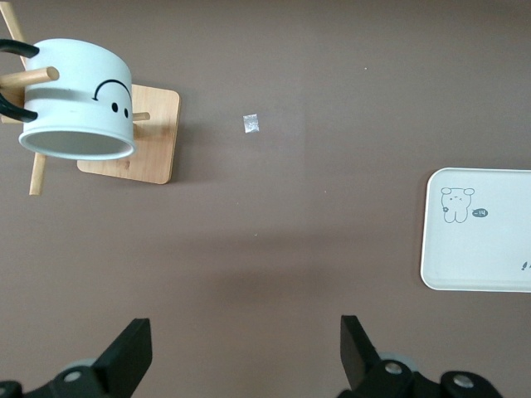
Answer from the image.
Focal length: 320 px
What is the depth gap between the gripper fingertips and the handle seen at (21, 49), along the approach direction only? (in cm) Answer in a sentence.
Along the tool axis, the handle seen at (21, 49) sits beyond the tool tip by 11.1 cm.
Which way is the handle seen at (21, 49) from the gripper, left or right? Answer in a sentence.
For alignment with the handle seen at (21, 49), the direction of travel is left.
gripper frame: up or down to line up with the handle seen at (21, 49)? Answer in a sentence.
To aim directly at the handle seen at (21, 49), the end effector must shift, in its own frame, up.
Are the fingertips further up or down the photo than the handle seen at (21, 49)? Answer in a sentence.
The fingertips are further down in the photo.
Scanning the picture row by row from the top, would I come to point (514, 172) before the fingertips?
Yes.
